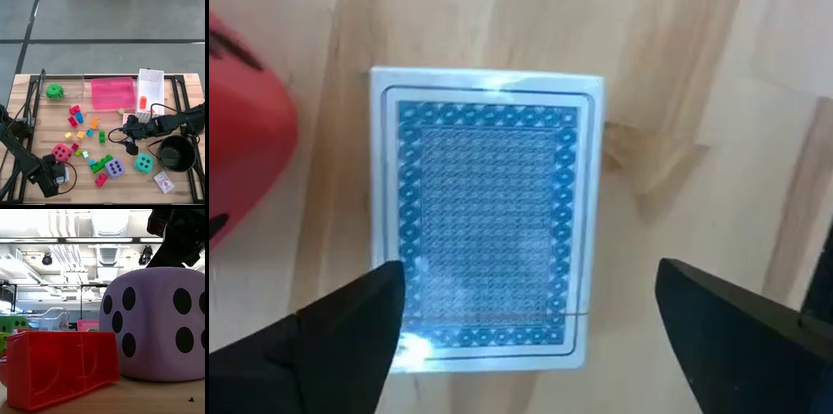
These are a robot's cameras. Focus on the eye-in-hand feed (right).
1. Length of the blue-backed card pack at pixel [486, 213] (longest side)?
Roughly 3.6 inches.
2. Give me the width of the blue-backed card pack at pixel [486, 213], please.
Roughly 2.6 inches.
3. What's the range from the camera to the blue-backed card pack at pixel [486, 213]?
Roughly 4.9 inches.
